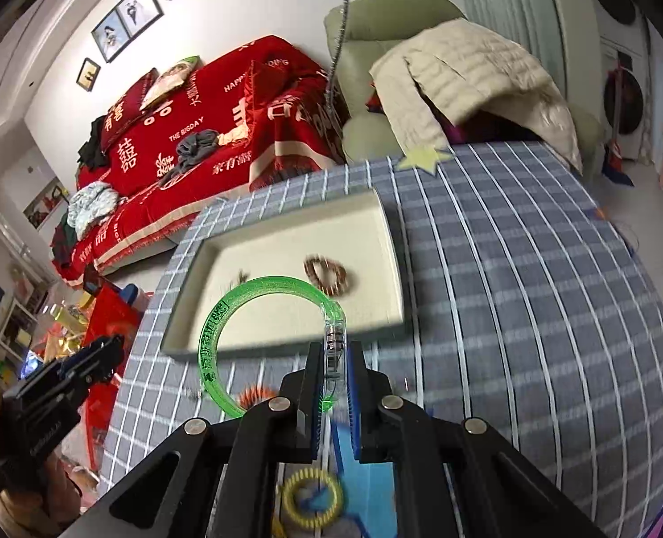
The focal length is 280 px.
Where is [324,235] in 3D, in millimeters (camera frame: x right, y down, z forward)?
(-9, -46, 374)

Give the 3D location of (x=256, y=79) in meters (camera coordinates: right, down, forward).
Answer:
(-0.311, -0.791, 0.912)

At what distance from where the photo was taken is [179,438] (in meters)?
0.051

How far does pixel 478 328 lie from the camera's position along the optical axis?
22.3 centimetres

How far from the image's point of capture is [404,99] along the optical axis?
2.027 feet

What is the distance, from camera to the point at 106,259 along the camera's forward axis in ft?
4.813

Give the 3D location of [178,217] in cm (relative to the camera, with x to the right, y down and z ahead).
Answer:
(-76.5, -26.8, 120.9)

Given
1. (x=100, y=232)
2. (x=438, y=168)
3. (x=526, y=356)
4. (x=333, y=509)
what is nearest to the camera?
(x=333, y=509)

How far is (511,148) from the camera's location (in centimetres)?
39.7

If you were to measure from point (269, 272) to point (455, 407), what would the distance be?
274mm

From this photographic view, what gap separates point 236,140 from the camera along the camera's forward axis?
1.292 metres

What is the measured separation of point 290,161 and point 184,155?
77.5 cm

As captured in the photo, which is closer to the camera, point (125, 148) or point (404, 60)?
point (404, 60)

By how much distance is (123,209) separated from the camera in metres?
1.402

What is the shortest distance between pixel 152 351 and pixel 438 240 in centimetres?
42.9

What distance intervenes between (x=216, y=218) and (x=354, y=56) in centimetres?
98.4

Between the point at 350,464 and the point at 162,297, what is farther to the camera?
the point at 162,297

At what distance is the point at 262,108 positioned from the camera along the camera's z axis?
1.005 metres

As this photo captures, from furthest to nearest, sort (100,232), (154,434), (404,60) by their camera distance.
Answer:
(100,232)
(404,60)
(154,434)

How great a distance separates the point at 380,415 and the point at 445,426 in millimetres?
19

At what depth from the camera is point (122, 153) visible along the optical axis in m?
1.545

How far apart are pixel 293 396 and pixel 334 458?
0.158m

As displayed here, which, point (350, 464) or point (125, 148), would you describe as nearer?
point (350, 464)
